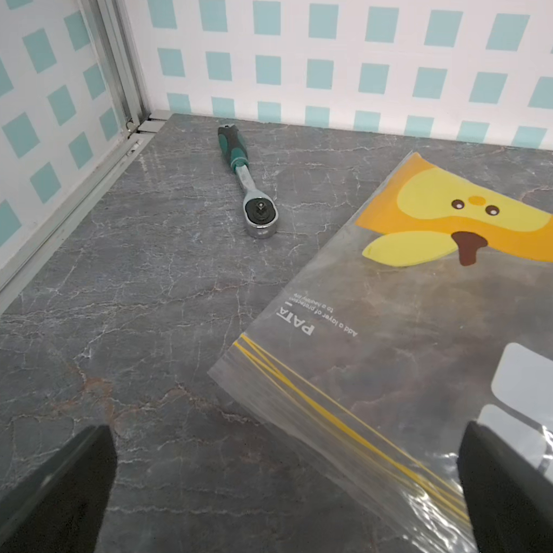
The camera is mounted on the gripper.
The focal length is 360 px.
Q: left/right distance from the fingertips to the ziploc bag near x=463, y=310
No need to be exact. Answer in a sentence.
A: Taken left-right from the claw, the ziploc bag is located 5 inches to the right.
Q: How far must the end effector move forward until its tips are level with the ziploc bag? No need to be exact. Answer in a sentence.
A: In the gripper's forward direction, the gap from the tips to the ziploc bag measures 5 inches.
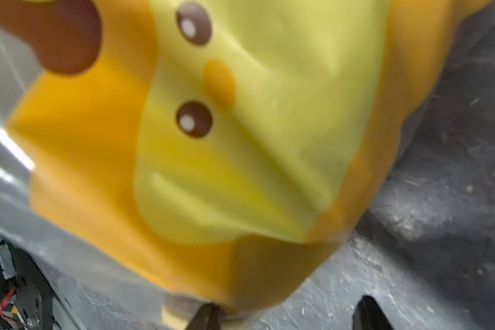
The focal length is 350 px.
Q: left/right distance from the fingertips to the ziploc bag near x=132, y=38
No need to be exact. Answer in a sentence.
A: Taken left-right from the claw, the ziploc bag is located 1 inch to the left.
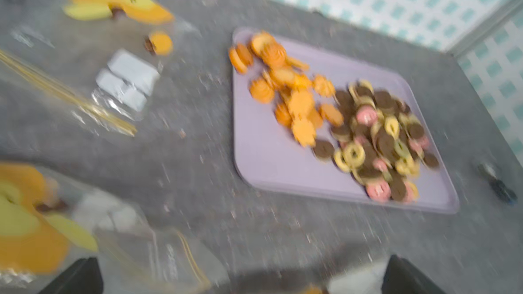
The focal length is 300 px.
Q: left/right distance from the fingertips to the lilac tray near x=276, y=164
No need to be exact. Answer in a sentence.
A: Taken left-right from the claw, the lilac tray is located 2 inches to the right.
